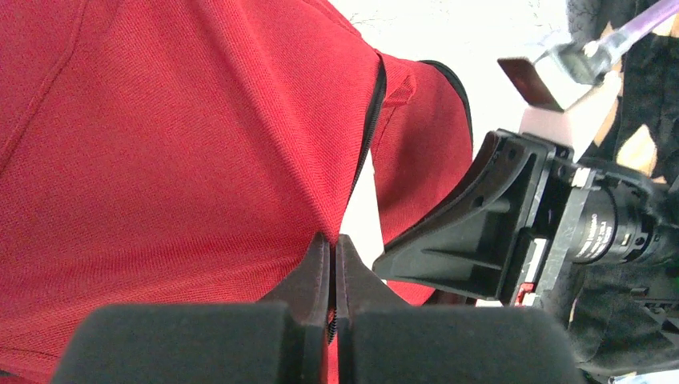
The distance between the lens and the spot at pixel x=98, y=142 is 151 mm.
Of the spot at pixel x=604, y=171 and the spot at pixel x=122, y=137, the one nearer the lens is the spot at pixel x=122, y=137.
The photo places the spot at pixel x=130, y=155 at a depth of 154 mm.
